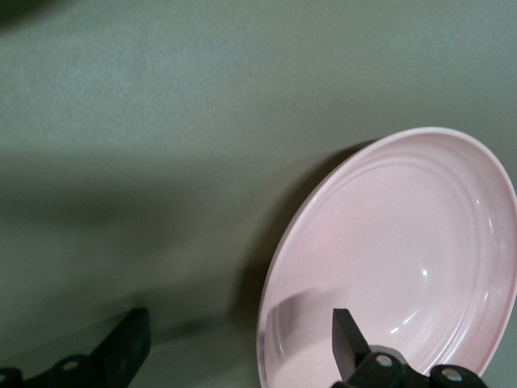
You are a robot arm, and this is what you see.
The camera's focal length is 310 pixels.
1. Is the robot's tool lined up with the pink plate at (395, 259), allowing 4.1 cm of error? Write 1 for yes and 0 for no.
0
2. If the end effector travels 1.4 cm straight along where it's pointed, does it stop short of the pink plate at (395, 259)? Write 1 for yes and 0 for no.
1
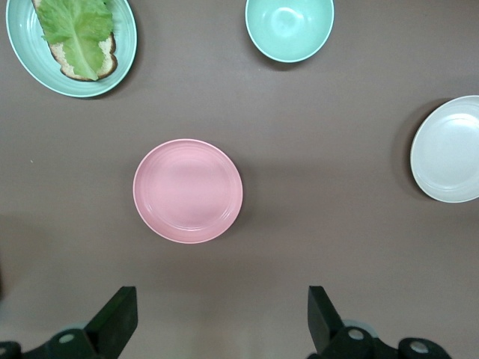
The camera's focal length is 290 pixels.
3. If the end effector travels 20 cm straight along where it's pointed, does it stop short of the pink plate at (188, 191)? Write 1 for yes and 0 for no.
1
